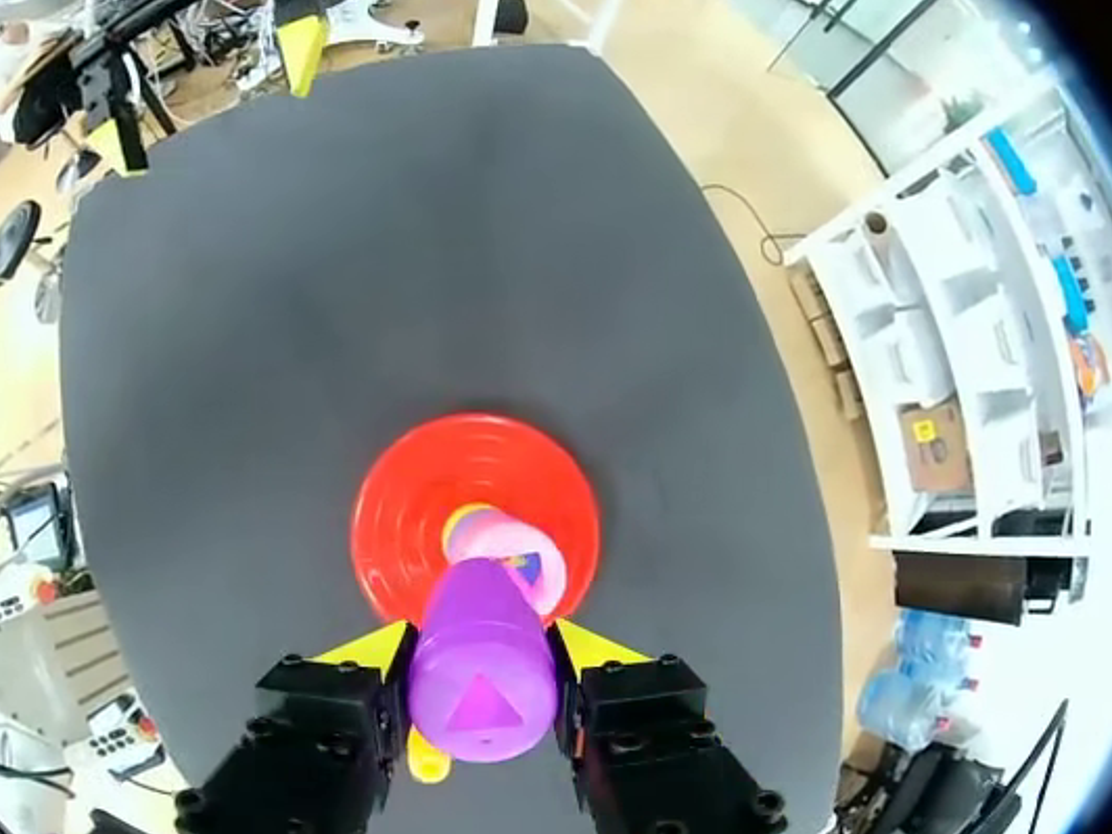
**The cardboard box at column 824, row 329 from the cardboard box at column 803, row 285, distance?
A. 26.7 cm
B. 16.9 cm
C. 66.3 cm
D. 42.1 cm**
B

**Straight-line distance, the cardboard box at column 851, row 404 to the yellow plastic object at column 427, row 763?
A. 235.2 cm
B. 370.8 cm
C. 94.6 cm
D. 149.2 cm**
D

